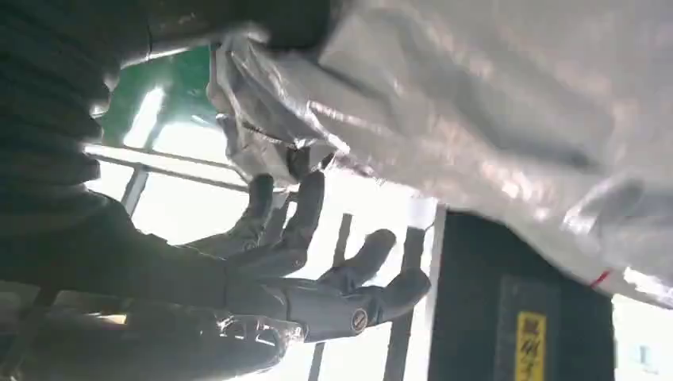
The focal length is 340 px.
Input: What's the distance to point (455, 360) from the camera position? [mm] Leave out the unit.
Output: 272
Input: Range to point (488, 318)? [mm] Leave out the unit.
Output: 282
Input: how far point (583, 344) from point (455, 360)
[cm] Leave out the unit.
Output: 10.7
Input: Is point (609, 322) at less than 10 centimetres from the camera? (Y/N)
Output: N
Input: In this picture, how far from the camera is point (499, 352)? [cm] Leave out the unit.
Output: 27.4
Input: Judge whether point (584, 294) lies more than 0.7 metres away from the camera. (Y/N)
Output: N
